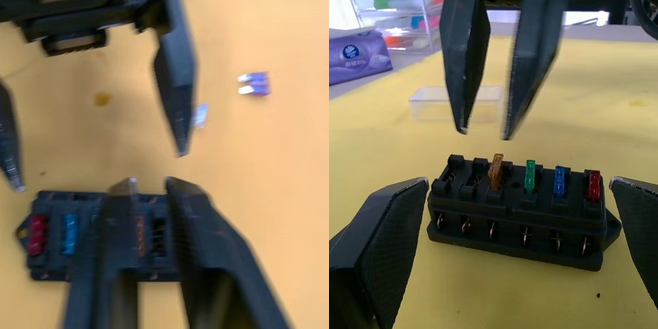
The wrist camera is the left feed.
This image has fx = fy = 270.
Looking at the picture, what's the actual width of the purple fuse located at (x=254, y=84)?
Answer: about 22 mm
Tell me the distance from the viewpoint to the purple fuse located at (x=254, y=84).
Answer: about 204 mm
